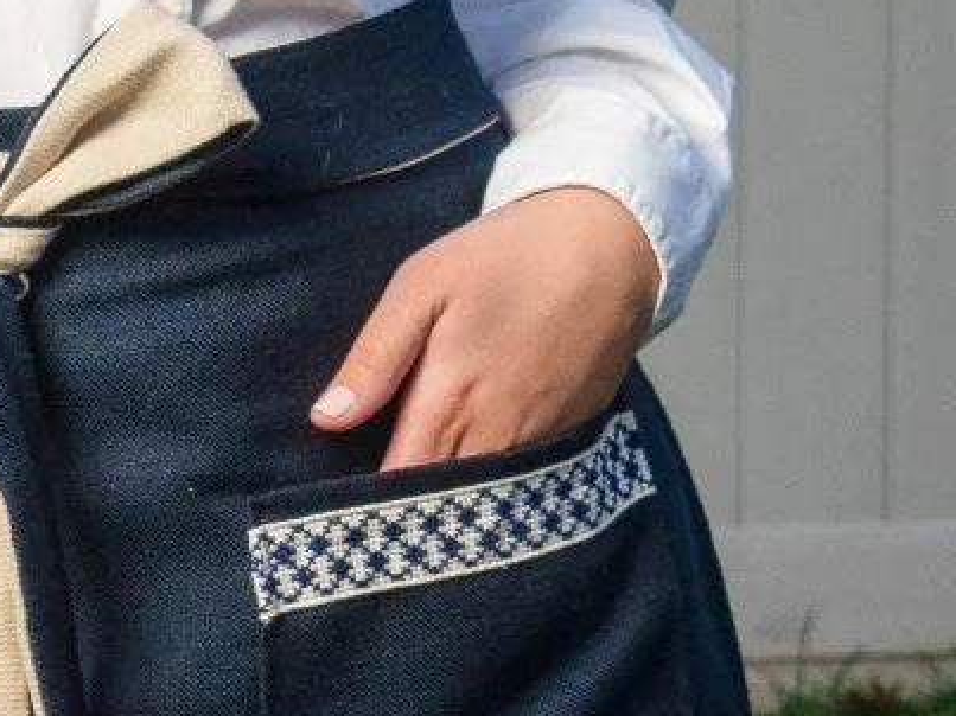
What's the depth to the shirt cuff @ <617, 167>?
2.04 m
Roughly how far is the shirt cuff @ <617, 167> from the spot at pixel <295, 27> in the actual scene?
0.15 m
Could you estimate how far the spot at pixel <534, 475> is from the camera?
1.97 m
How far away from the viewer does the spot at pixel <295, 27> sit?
1.97 m
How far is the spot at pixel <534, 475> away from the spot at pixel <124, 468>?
0.17 m
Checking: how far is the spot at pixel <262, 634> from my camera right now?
1.90 m
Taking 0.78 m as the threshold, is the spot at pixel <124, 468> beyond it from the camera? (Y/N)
Y
